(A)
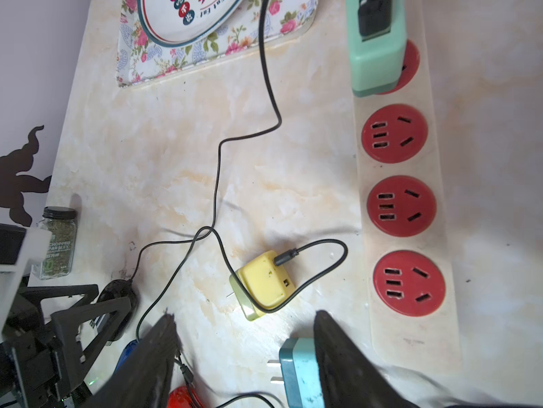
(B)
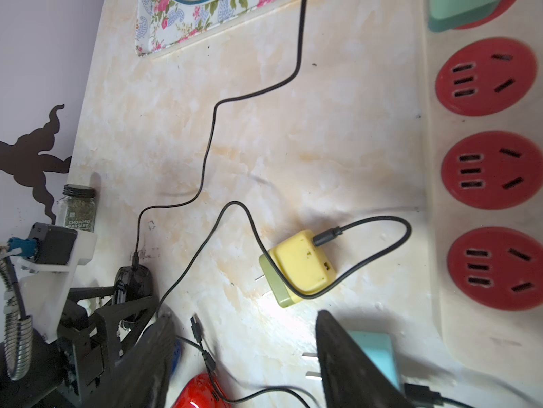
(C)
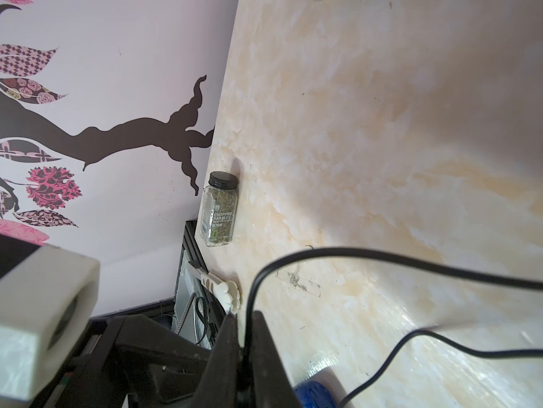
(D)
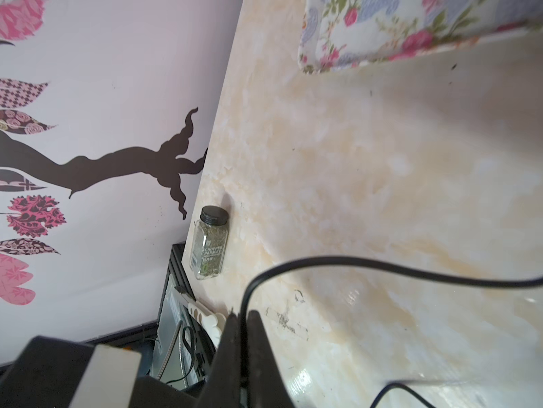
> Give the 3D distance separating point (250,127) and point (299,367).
About 11.0 inches
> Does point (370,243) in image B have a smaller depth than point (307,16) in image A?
Yes
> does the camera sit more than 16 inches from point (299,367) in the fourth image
No
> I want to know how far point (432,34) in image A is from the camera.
About 7.3 inches
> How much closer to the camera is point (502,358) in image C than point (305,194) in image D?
4.4 inches
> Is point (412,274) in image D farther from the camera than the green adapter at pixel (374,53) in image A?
Yes
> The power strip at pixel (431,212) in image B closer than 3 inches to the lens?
No
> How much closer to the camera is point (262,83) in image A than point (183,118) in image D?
7.8 inches
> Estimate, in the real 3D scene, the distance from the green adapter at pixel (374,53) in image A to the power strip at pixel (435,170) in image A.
About 3.1 inches
